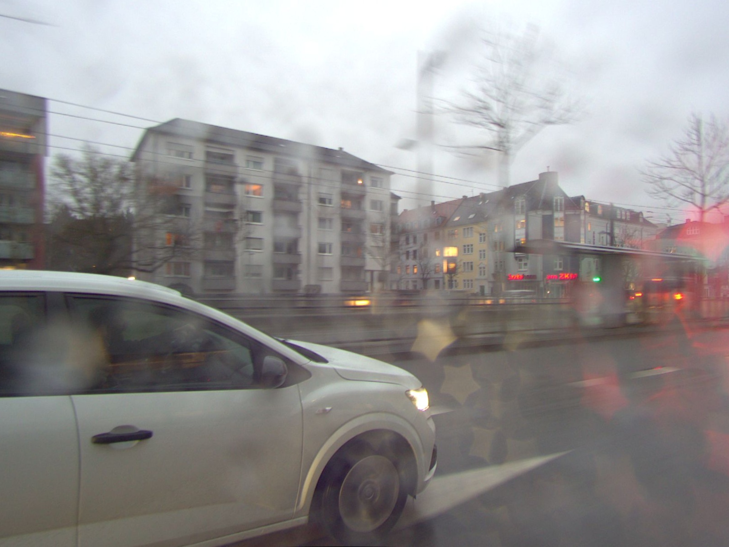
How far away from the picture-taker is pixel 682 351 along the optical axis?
1050 cm

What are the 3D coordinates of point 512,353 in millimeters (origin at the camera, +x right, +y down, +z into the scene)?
(3004, 1574, 9302)

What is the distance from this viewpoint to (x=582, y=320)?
50.3ft

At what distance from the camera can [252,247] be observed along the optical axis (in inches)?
1754

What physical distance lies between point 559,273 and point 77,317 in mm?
14187

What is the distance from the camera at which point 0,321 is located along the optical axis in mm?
1791

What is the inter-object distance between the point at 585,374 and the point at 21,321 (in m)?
7.73

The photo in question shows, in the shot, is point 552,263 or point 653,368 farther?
point 552,263

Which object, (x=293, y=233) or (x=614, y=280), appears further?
(x=293, y=233)

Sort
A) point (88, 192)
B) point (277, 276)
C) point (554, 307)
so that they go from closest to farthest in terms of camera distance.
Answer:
1. point (554, 307)
2. point (88, 192)
3. point (277, 276)

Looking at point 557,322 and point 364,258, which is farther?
point 364,258

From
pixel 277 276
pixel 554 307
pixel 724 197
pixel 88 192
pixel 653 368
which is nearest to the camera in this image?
pixel 653 368

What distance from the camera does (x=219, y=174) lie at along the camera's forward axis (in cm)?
4398

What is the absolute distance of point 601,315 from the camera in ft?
48.0

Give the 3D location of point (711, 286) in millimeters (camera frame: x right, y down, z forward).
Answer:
(15721, 586, 21151)

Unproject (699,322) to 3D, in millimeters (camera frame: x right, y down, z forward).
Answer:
(12093, 1702, 16875)

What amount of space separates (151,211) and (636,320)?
3139 centimetres

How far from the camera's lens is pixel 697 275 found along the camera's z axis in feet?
65.8

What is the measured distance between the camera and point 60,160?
33.3 m

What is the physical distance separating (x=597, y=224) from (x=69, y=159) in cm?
7870

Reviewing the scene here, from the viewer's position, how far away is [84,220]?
30239mm

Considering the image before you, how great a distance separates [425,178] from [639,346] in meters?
6.41

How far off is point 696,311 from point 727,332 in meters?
4.96
